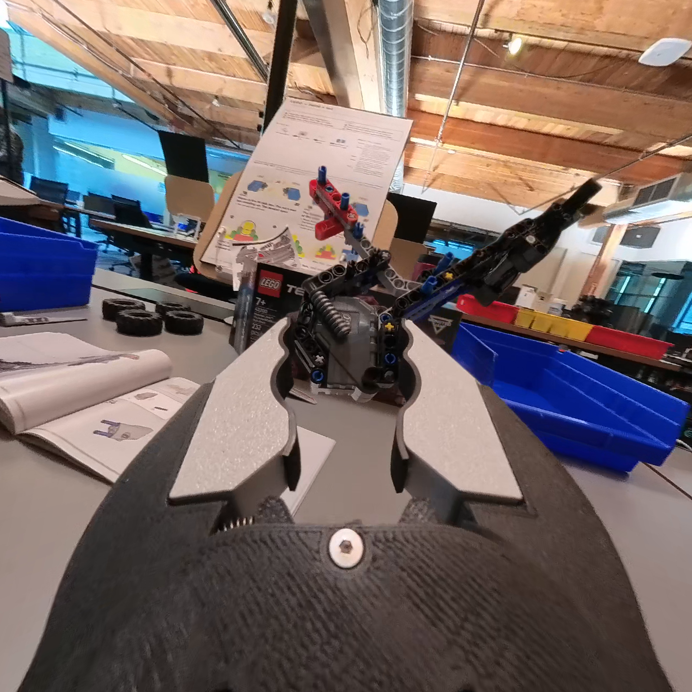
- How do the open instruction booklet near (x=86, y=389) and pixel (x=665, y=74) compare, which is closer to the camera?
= open instruction booklet near (x=86, y=389)
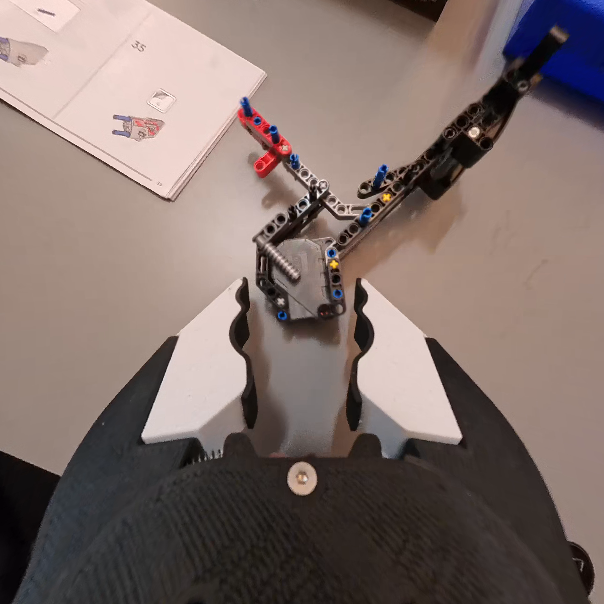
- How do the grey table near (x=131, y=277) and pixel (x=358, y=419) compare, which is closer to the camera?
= pixel (x=358, y=419)
